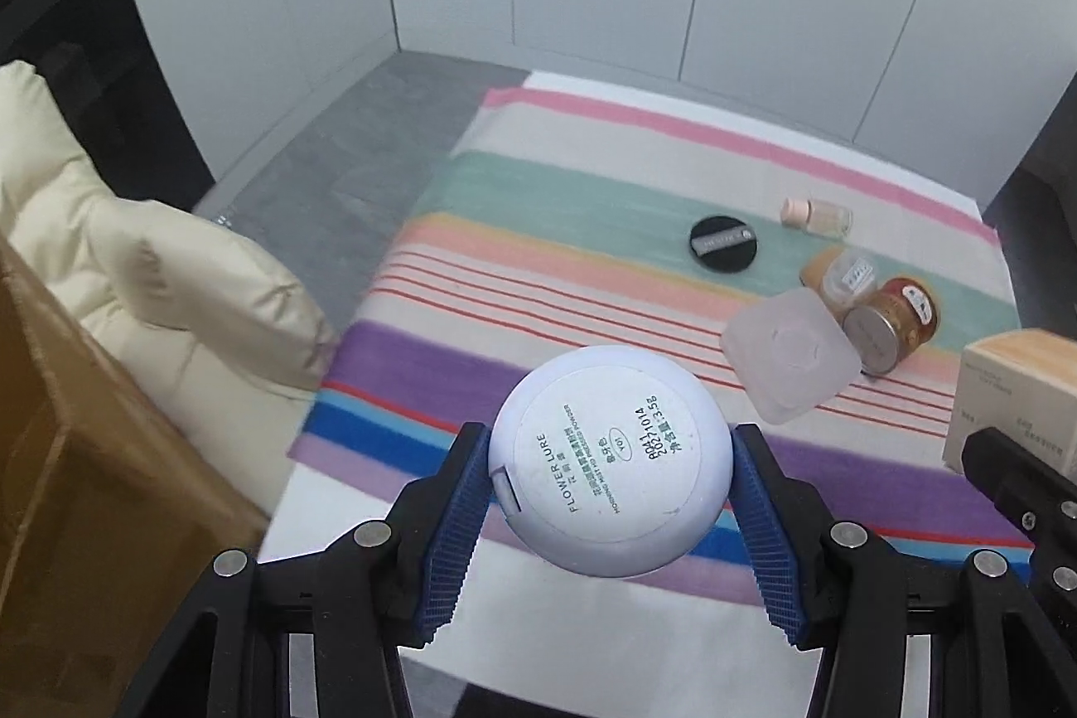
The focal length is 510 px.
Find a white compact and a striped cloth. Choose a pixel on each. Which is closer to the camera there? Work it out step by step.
White compact: at (611, 451), depth ≈ 10.9 cm
Striped cloth: at (548, 242), depth ≈ 38.6 cm
Depths: 10.9 < 38.6
Answer: white compact
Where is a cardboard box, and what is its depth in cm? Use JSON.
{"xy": [1026, 395], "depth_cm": 10.6}
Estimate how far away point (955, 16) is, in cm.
75.8
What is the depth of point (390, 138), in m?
1.130
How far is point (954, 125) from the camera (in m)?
0.957
